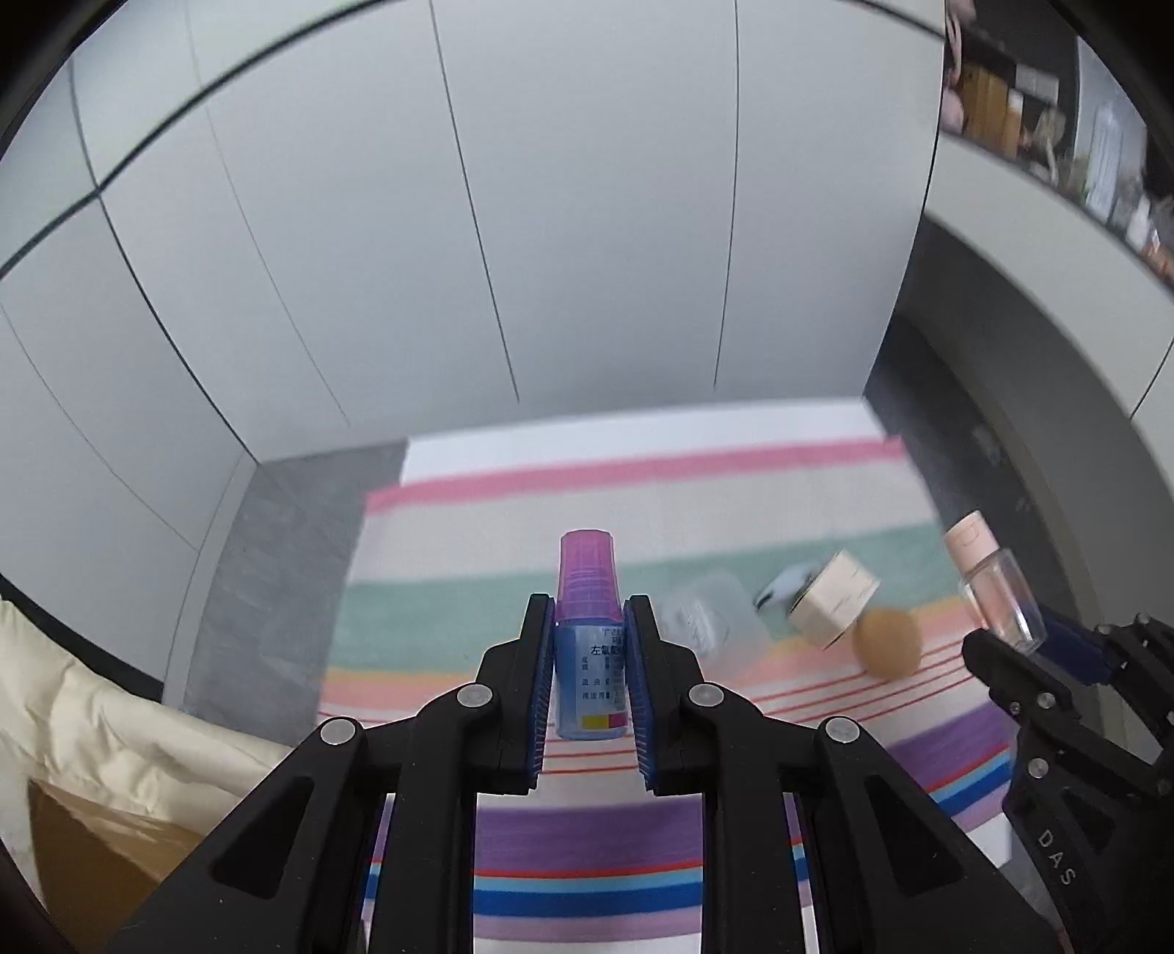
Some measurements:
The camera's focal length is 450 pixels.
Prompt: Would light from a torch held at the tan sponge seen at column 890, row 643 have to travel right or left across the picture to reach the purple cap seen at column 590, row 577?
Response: Left

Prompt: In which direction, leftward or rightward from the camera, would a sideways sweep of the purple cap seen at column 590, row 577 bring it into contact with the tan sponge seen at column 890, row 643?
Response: Rightward

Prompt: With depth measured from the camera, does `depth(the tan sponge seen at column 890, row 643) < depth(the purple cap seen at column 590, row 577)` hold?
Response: No

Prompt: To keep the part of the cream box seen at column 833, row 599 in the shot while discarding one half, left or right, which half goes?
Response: Left

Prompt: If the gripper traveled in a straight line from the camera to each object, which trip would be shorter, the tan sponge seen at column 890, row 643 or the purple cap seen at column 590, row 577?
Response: The purple cap

